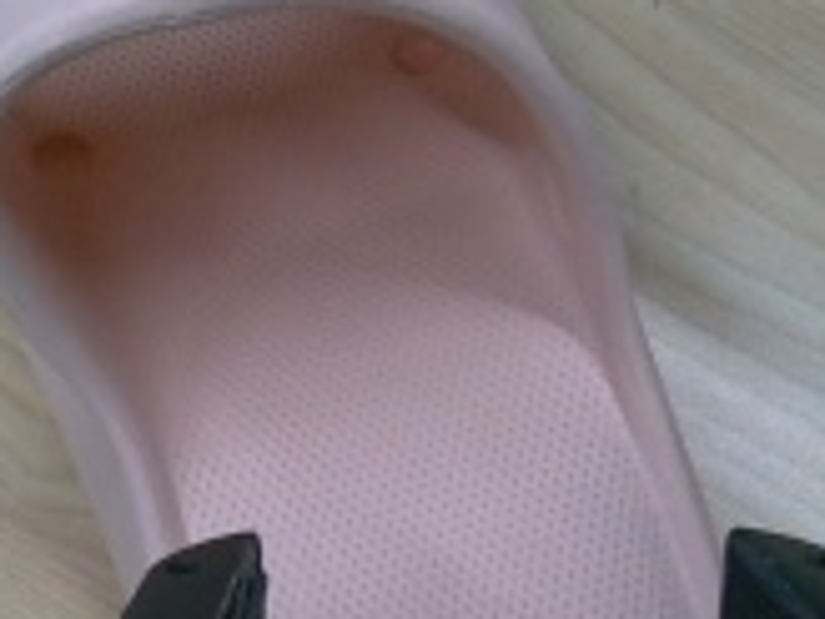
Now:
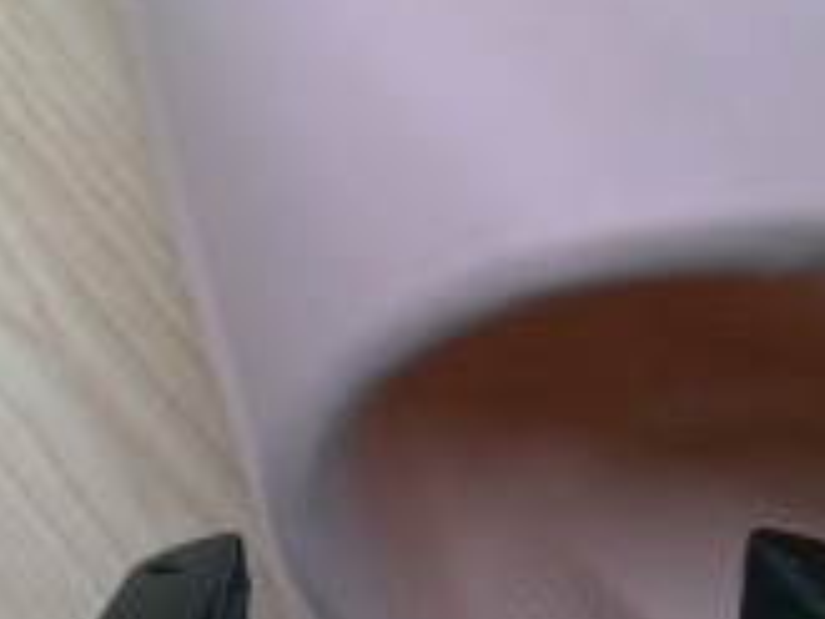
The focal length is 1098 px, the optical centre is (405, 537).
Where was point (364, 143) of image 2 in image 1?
out of view
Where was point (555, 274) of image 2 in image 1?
[57, 43]
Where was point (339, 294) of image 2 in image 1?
out of view
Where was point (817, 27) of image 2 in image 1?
out of view
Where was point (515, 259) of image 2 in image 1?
[34, 39]
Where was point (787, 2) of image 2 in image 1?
out of view
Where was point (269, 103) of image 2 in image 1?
out of view
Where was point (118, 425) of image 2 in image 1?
out of view
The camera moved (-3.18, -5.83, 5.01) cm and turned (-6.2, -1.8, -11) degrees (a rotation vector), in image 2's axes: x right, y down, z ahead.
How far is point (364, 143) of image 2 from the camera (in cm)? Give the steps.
Same point in image 1: out of view, so can't triangulate
Estimated depth ≈ 7.2 cm
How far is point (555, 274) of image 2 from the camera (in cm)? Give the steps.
Same point in image 1: (57, 43)
Lens distortion: small
With the camera's turn undone = (57, 43) rotated by (6.2, 1.8, 11) degrees = (192, -161)
Parallax in y = -161 - 274 = -435 px
Pixels from centre = -161 - 537 = -698 px
Depth = (focal length * move down - pixels from centre * move ahead) / parallax = (1098 * (-5.83) - (-698) * 5.01) / (-435) = (-6401.34 - (-3496.98)) / (-435) = -2904.36 / (-435) = 6.7 cm
